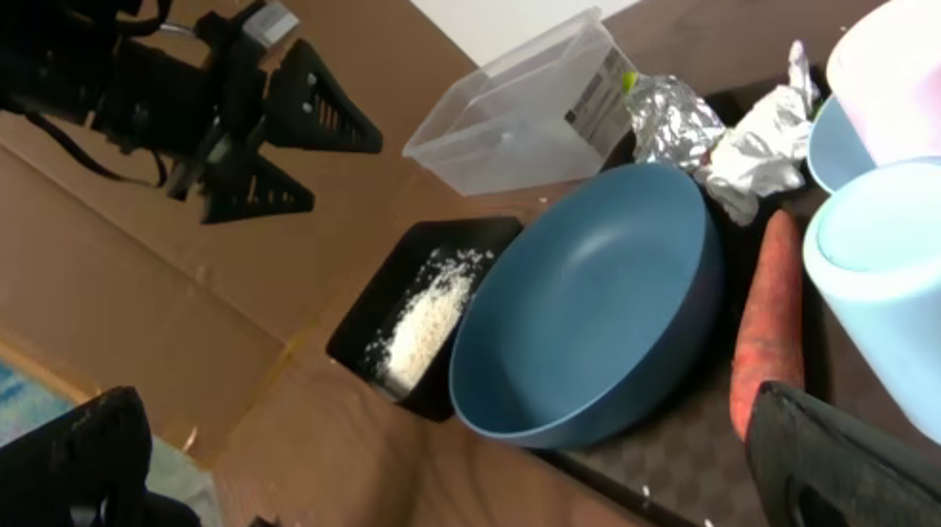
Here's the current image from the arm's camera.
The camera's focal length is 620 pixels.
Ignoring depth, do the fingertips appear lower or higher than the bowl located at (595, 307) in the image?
The fingertips are lower in the image.
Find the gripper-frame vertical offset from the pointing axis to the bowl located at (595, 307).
You'd move 0.165 meters down.
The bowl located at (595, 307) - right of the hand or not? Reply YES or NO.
YES.
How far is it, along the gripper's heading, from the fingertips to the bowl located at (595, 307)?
Still 0.286 meters.
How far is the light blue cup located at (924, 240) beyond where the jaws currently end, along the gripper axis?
Estimated 0.088 meters.
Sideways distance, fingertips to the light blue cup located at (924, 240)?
My estimate is 0.142 meters right.
